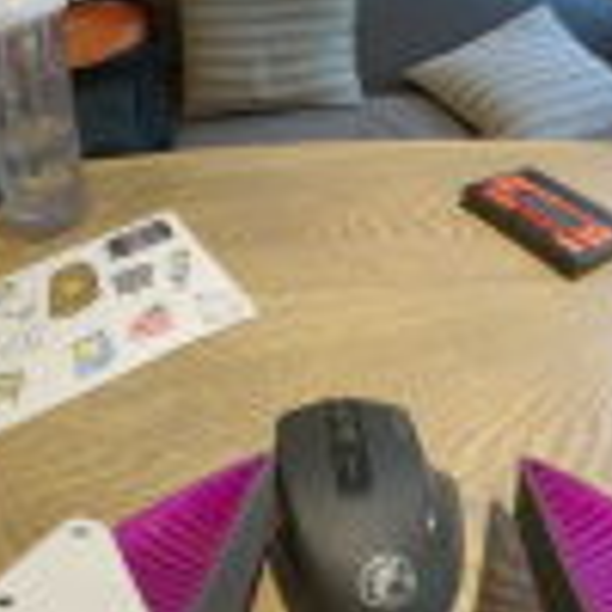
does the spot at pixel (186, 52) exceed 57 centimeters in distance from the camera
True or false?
true

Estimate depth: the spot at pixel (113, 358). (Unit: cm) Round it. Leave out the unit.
30

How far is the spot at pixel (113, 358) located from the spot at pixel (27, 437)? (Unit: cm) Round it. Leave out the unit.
7

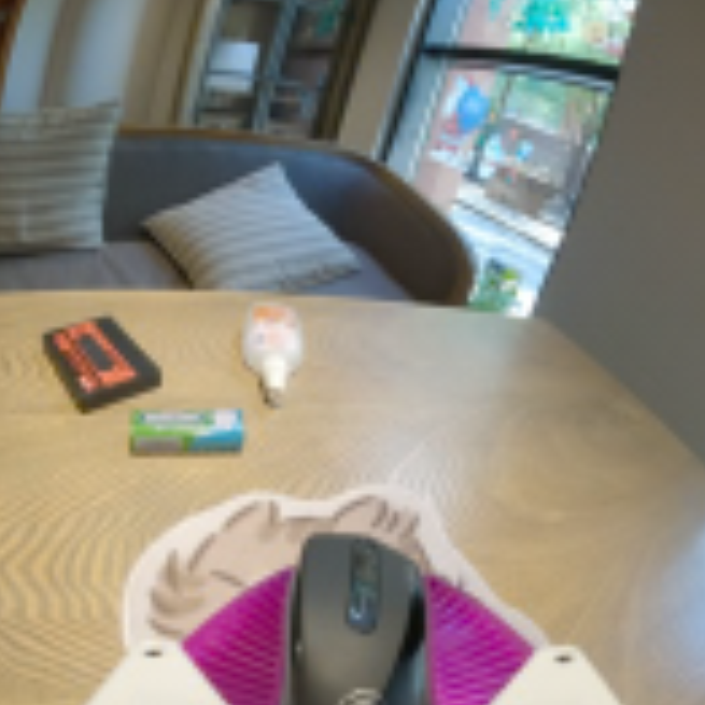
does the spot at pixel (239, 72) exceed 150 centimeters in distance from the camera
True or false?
true

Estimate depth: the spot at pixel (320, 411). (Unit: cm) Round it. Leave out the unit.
42

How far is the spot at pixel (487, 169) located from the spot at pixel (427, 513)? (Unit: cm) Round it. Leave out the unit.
161

